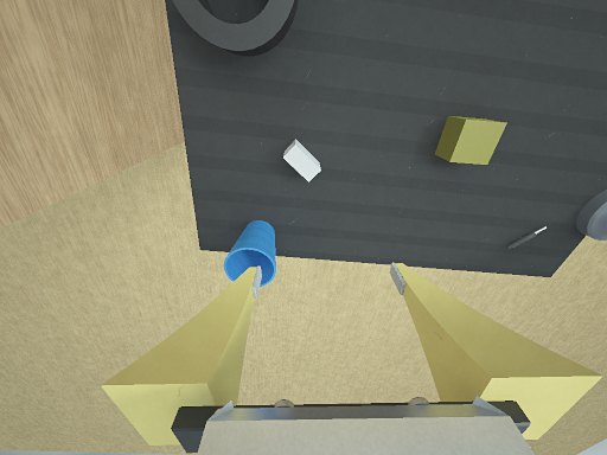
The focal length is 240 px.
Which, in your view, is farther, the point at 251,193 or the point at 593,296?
the point at 593,296

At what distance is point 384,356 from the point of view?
2.16 metres

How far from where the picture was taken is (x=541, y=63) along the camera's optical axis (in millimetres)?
275

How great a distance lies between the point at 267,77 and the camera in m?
0.28

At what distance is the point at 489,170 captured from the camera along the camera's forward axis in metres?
0.34

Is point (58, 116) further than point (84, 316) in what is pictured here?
No

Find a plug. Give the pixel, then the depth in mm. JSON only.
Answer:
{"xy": [524, 238], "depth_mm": 390}

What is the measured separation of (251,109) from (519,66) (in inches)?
12.55

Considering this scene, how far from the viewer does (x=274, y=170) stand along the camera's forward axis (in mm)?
335

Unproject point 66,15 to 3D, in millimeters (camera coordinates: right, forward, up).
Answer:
(-496, 498, 444)

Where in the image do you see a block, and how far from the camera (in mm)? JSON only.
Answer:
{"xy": [301, 160], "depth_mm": 294}

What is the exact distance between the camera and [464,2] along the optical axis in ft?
0.81

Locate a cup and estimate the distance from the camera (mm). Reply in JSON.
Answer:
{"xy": [256, 241], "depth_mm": 313}

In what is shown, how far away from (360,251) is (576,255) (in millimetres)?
2106

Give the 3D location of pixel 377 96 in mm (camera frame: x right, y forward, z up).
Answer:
(90, 290, 160)

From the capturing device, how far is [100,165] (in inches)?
24.28

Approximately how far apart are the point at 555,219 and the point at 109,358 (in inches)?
118.76

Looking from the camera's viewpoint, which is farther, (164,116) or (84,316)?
(84,316)

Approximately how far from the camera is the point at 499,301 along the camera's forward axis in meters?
1.81

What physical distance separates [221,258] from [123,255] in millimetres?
628
